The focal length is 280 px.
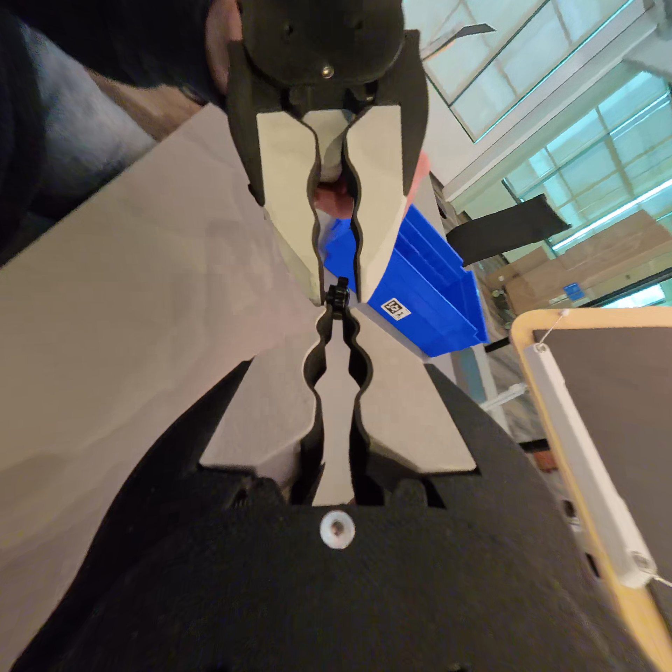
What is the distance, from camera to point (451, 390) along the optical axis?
84mm

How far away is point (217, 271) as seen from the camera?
0.30 metres

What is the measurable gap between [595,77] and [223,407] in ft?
19.12

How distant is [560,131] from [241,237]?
5.65 meters

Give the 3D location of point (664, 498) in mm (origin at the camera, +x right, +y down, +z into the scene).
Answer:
(275, 136, 236)

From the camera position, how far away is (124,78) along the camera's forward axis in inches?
8.63

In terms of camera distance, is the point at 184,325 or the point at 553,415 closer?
the point at 184,325

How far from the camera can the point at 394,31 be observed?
125 millimetres

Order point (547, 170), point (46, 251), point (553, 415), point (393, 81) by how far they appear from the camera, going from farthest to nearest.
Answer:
1. point (547, 170)
2. point (553, 415)
3. point (46, 251)
4. point (393, 81)

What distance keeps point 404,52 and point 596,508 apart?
1.130ft

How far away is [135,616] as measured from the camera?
0.04m

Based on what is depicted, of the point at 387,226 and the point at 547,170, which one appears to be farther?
the point at 547,170

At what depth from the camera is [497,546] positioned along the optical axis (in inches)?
1.88

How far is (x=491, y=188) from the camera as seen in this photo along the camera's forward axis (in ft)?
16.00

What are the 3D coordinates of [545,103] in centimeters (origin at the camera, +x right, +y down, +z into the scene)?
(298.7, -331.6, 401.4)

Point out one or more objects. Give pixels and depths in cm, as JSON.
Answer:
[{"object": "blue bin", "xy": [429, 291], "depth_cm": 40.6}]

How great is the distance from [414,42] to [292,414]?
171 mm

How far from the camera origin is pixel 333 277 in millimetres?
433
